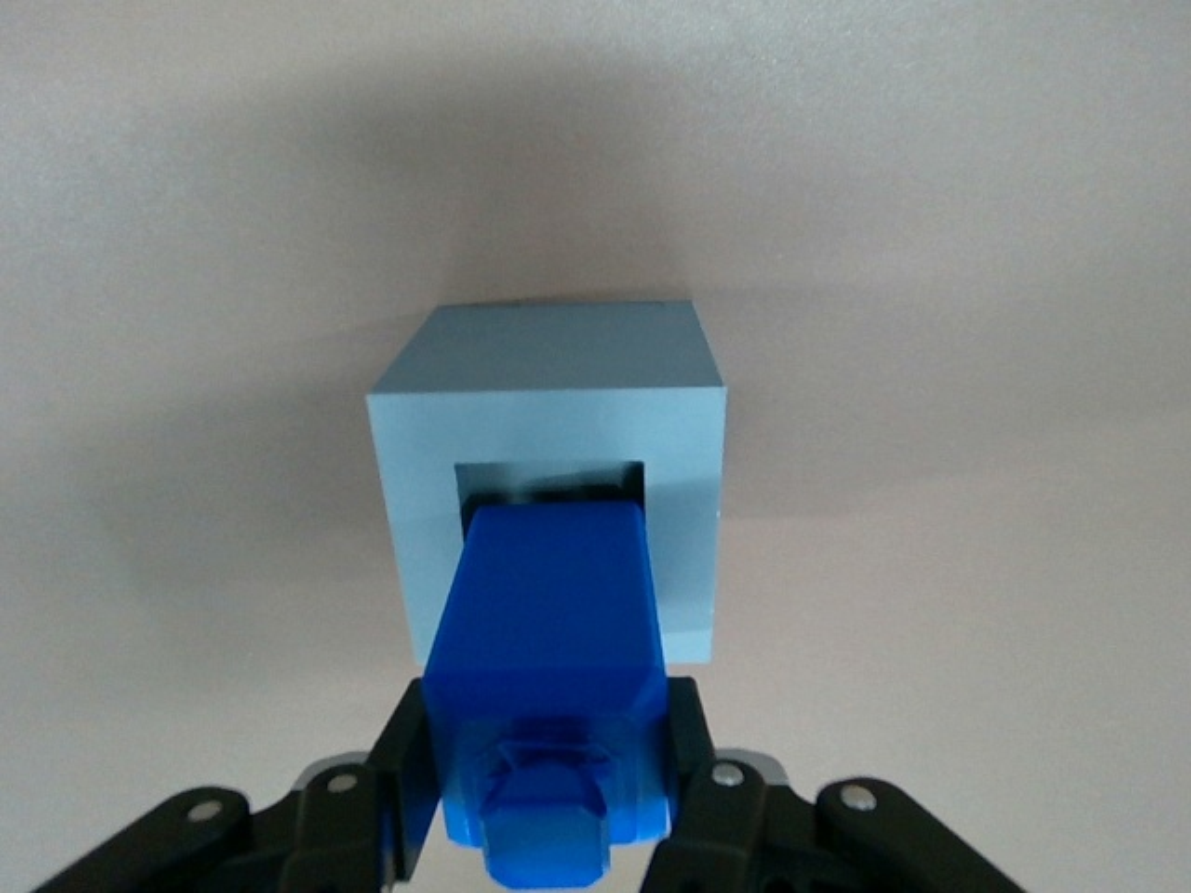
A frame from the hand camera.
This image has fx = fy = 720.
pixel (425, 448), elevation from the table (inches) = 3.2
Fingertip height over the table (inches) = 5.0
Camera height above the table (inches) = 9.5
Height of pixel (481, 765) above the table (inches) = 6.0
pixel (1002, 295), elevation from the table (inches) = 0.0
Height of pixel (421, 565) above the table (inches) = 3.2
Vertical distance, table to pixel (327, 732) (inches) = 0.0
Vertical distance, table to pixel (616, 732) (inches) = 5.9
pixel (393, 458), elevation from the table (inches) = 3.2
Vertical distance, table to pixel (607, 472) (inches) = 3.0
